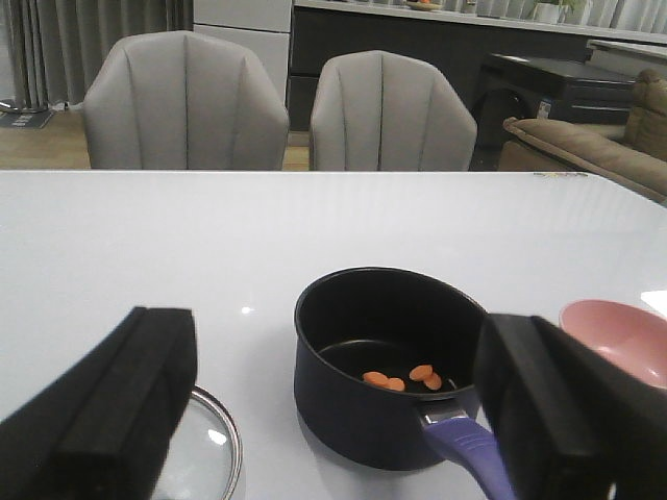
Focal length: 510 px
Next, the distance between pixel column 435, row 323 and pixel column 576, row 109. In cm, please. Leave out the unit. Answer: 179
Which has the lower depth value, pixel column 591, row 399 or pixel column 596, row 104? Answer: pixel column 591, row 399
please estimate depth for pixel column 59, row 392
In cm, please. Leave out the unit. Answer: 7
Depth estimate for pixel column 201, row 71, please. In cm, please. Leave out the unit. Answer: 132
Quick one: depth of pixel column 177, row 81 in cm? Leave out the unit. Answer: 131
Could you estimate how far pixel column 576, row 109 is from the camera in cm? Leave out the unit. Answer: 198
